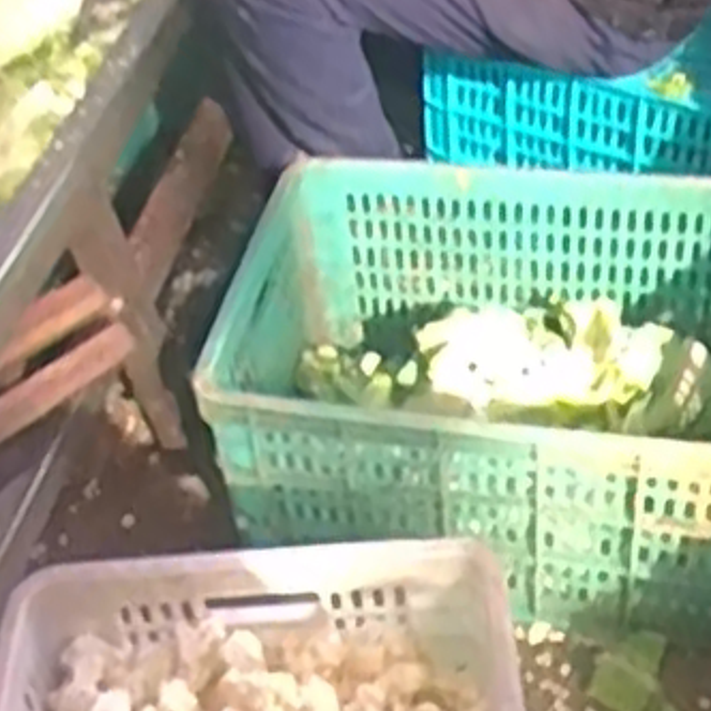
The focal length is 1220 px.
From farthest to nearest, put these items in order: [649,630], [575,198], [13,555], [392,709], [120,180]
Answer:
[120,180] → [575,198] → [649,630] → [13,555] → [392,709]

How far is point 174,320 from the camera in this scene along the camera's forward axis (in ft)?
4.982

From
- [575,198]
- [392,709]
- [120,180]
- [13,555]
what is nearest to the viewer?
[392,709]

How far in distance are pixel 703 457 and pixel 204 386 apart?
40.6cm

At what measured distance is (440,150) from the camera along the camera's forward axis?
1561mm

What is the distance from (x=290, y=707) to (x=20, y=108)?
590 mm

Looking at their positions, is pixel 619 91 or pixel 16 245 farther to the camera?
pixel 619 91

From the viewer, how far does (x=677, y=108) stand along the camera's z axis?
1.327m

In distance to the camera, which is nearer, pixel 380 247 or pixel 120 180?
pixel 380 247

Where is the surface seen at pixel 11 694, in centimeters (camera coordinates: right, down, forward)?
(-23.2, 22.9, 83.6)

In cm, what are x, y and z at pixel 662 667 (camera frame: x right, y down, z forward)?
(26.9, 27.2, 108.9)

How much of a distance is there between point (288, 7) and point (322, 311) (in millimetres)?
333

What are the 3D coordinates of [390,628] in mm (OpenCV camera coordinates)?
(26, 203, 922)

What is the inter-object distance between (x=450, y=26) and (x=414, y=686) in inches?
28.05

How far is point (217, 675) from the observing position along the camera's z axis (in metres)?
0.913

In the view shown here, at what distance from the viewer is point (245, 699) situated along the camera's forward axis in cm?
84.6

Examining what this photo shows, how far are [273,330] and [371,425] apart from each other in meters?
0.255

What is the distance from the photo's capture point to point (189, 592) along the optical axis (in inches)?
34.76

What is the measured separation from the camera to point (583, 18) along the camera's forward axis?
4.130 feet

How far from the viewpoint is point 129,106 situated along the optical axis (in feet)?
3.770

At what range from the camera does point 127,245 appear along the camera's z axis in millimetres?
1240

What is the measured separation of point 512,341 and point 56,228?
0.488 meters

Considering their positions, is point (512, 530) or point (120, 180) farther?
point (120, 180)
